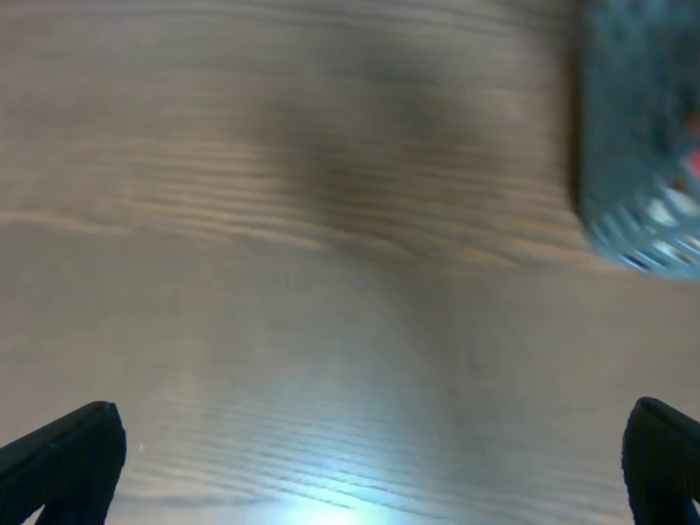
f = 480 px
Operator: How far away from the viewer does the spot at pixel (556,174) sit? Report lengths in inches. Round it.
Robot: 14
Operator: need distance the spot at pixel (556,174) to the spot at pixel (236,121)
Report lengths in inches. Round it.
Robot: 10
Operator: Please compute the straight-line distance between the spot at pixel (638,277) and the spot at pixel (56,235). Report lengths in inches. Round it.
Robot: 18
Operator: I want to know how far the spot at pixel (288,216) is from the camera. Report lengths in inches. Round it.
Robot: 14
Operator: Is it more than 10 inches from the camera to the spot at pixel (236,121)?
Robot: Yep.
